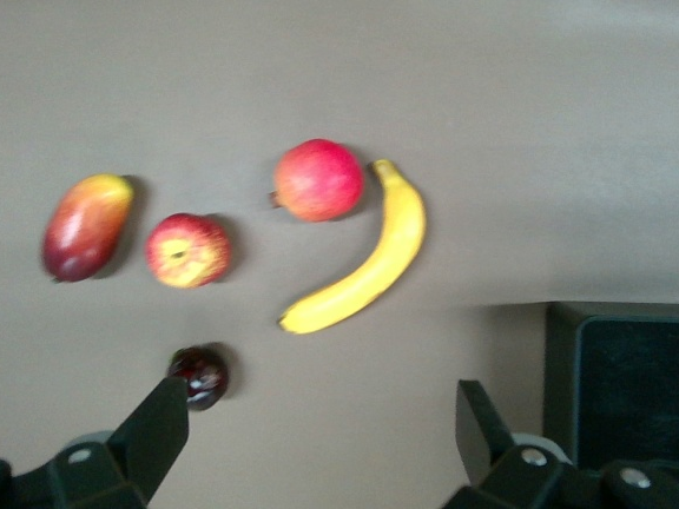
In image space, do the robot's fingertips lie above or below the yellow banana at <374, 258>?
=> below
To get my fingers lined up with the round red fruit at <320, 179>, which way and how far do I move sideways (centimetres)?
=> left by 1.6
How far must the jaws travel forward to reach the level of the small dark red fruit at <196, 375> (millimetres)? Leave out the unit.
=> 261
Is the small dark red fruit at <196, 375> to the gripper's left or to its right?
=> left
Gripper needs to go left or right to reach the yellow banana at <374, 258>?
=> right
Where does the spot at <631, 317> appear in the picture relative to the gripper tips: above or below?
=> above
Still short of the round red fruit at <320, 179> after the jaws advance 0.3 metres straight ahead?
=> nope
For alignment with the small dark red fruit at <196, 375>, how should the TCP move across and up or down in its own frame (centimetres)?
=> left by 13.7 / down by 9.8
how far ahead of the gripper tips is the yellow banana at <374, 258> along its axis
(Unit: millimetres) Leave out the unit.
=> 264
